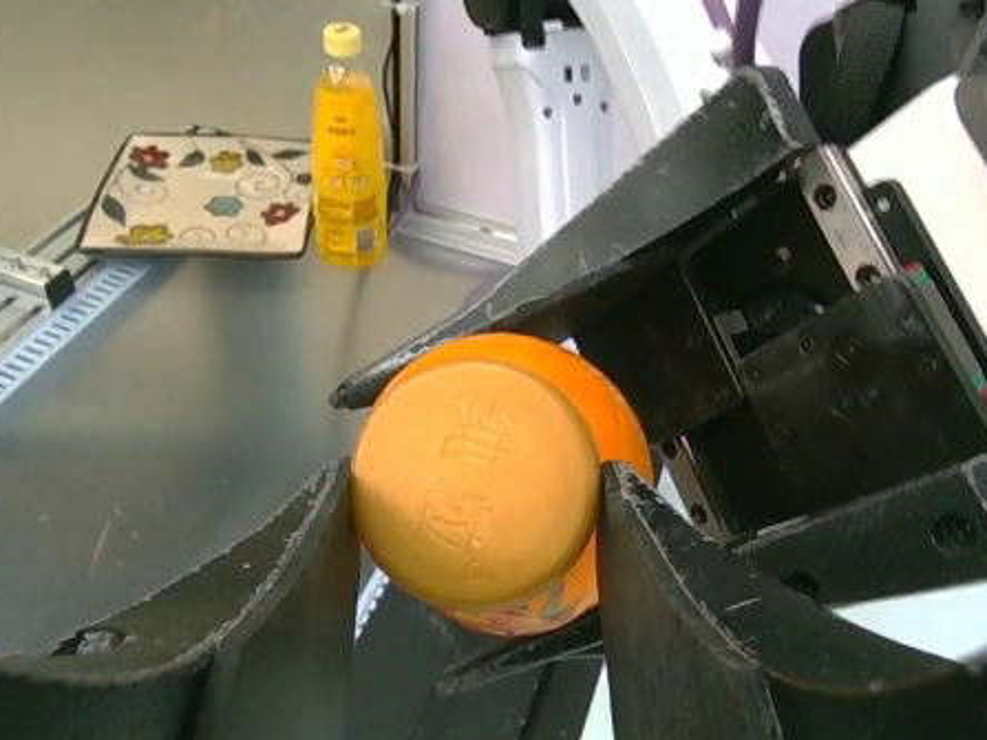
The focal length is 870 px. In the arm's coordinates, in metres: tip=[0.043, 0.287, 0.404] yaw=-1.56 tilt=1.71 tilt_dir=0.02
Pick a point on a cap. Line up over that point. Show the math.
Cap: pixel (475, 469)
Spot straight below the gripper: (481, 474)
Offset right in the picture ≈ -0.002 m
Offset up in the picture ≈ -0.012 m
Picture right, in the arm's axes = (cos(yaw), sin(yaw)) = (cos(-1.56), sin(-1.56)) = (0.011, -1.000)
Picture up, in the arm's axes = (-sin(yaw), cos(yaw)) = (1.000, 0.011)
Move = offset right × picture right + offset up × picture up = -0.002 × (0.011, -1.000) + (-0.012) × (1.000, 0.011) = (-0.012, 0.002) m
Target = tip + move = (0.043, 0.287) + (-0.012, 0.002) = (0.031, 0.289) m
Length of the move = √((-0.012)² + 0.002²) = 0.012 m
Lined up already (within 0.02 m)? 0.012 < 0.02, so yes
